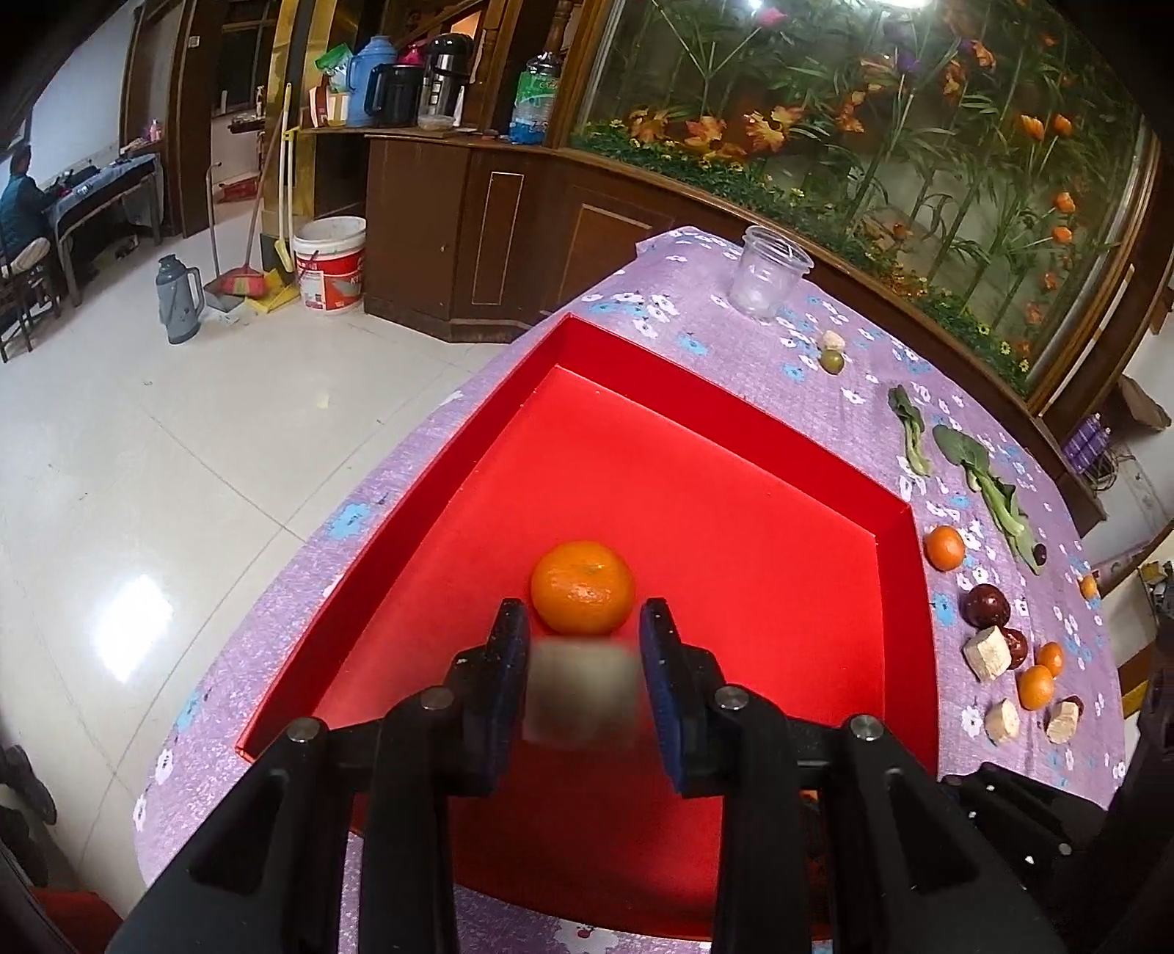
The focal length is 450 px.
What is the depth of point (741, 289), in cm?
40.5
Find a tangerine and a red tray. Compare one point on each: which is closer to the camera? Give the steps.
Tangerine: at (580, 588), depth: about 13.7 cm
Red tray: at (784, 564), depth: about 20.5 cm
Depths: 13.7 < 20.5
Closer to the camera: tangerine
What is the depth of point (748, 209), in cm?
103.3
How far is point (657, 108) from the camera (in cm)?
93.1
